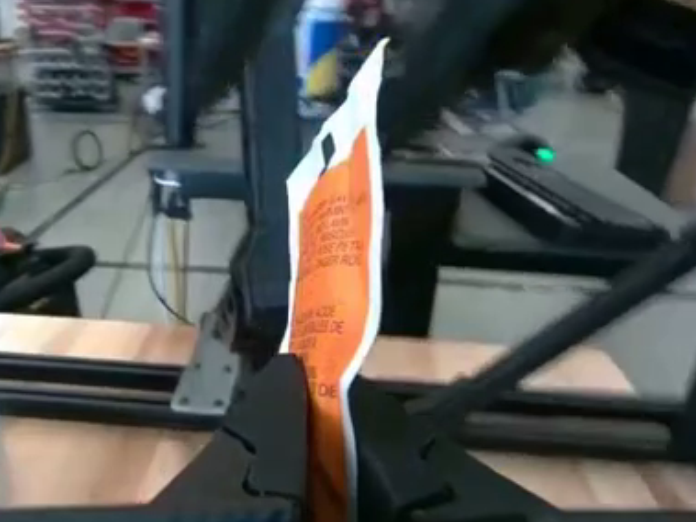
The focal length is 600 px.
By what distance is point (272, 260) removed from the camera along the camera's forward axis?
446 millimetres

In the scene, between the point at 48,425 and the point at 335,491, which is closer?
the point at 335,491

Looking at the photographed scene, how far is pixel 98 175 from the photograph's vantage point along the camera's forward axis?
4.118 metres

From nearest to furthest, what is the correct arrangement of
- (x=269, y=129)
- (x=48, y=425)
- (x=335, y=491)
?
(x=335, y=491), (x=269, y=129), (x=48, y=425)

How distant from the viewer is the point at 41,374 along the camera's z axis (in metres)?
0.539

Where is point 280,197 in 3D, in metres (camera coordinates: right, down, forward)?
(-0.053, -0.048, 0.448)

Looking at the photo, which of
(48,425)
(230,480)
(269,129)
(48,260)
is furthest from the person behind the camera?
(48,260)

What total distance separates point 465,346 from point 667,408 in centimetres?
19.6

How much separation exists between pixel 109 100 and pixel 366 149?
5.158m

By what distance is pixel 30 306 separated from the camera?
1424 mm

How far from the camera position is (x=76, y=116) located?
4702mm

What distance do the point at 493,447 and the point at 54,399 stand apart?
0.386 metres

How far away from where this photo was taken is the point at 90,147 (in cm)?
454.1

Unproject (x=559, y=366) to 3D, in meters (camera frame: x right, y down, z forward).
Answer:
(0.213, 0.109, 0.641)

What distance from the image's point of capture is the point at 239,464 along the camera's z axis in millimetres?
66

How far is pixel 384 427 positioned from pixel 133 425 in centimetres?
48.1

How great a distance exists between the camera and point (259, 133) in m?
0.439

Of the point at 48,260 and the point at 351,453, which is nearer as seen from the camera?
the point at 351,453

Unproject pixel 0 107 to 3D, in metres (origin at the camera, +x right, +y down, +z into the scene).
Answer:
(-2.566, -1.143, 4.107)

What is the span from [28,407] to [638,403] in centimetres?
54.9

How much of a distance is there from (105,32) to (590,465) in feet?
16.117

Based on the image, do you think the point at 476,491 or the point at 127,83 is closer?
the point at 476,491

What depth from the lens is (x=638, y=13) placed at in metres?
0.172
